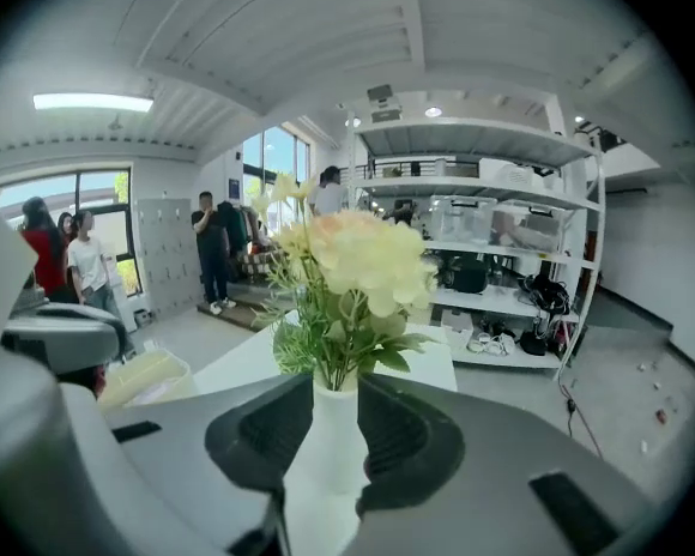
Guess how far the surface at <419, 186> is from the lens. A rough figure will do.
1.1 m

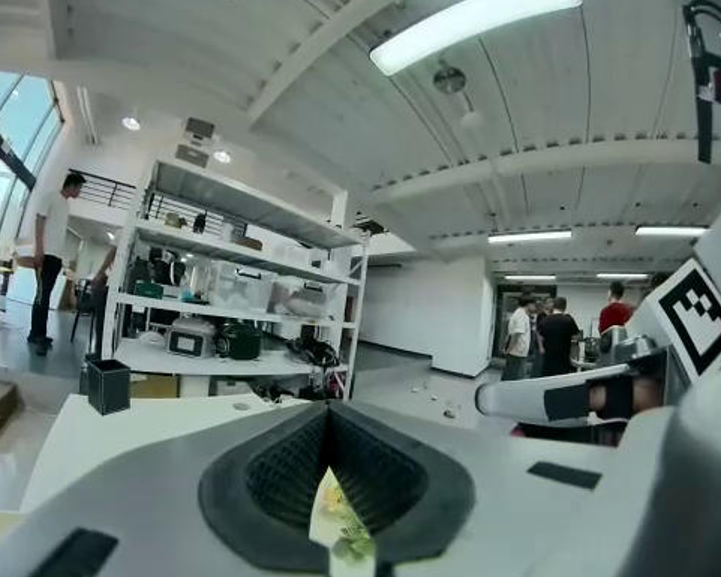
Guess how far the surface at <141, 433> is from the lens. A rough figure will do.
0.3 m

